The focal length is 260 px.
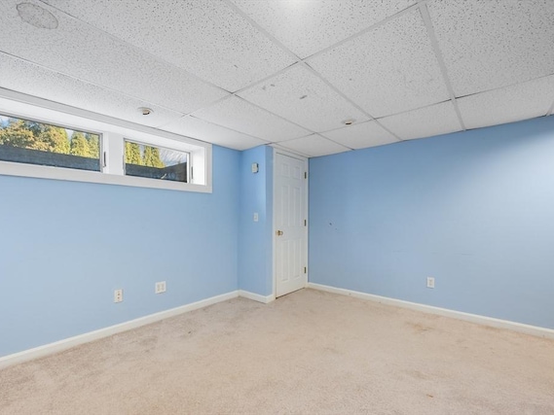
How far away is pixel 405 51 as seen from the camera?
1583 millimetres

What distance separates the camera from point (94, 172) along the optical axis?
2448 millimetres

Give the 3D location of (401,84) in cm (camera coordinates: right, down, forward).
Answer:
(92, -91, 198)

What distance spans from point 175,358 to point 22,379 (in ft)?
3.40

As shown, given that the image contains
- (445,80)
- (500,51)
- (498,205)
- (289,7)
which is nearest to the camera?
(289,7)

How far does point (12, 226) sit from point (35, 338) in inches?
37.1

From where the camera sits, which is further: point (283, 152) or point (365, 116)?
point (283, 152)

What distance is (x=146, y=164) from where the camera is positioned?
9.92 feet

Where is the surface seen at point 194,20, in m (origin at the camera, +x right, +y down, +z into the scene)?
(-0.42, -0.93, 1.29)

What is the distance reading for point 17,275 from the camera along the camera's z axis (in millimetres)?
2012

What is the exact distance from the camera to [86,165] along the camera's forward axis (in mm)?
2526

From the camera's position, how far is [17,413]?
1498 millimetres

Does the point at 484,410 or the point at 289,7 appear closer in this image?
the point at 289,7

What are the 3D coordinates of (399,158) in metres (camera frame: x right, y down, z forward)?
(1.62, -0.64, 3.54)

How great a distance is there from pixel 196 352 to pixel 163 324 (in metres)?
0.79

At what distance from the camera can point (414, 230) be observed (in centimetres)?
343

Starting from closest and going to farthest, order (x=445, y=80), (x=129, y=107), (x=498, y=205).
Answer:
1. (x=445, y=80)
2. (x=129, y=107)
3. (x=498, y=205)

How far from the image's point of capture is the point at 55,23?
127 centimetres

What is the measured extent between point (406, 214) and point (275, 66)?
2666 mm

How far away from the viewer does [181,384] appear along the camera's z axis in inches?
71.0

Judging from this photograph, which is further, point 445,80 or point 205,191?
point 205,191

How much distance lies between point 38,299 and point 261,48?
2616 millimetres

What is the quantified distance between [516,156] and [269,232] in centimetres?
285
